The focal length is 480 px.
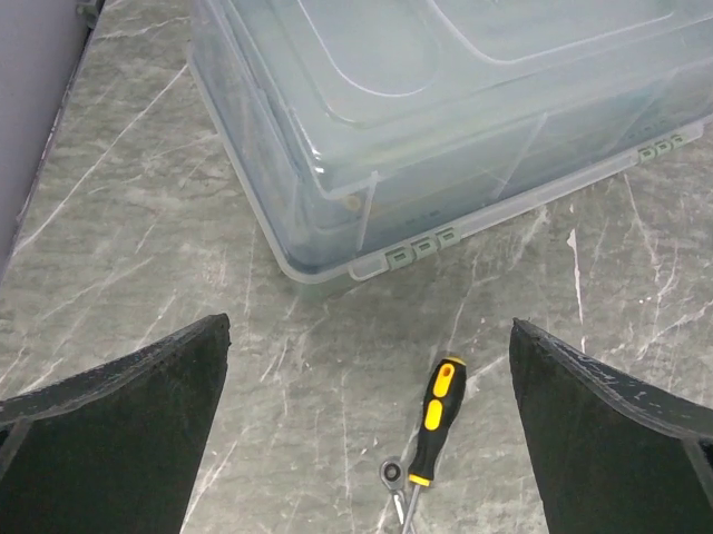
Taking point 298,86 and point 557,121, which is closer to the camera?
point 298,86

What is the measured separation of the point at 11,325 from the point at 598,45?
0.468 m

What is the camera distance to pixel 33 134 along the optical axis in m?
0.447

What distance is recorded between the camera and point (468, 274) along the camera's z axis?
1.487ft

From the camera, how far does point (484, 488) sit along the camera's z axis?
388 millimetres

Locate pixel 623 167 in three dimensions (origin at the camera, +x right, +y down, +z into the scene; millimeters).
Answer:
(220, -82, 382)

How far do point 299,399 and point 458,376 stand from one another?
13.2 centimetres

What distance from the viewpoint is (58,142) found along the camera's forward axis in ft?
1.474

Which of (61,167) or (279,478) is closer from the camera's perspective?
(279,478)

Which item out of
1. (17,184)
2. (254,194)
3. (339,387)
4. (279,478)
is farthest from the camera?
(17,184)

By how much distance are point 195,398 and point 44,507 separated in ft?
0.177

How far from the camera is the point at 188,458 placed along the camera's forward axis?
12.3 cm

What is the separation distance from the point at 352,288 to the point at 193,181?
0.578ft

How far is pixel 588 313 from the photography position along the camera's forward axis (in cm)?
45.5

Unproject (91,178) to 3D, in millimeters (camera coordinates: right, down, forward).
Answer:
(-234, -79, 441)

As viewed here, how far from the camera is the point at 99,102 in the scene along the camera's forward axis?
1.534 feet

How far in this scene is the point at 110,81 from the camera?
47.7cm

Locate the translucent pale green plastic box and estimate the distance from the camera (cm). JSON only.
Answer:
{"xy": [451, 100], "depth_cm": 25.1}
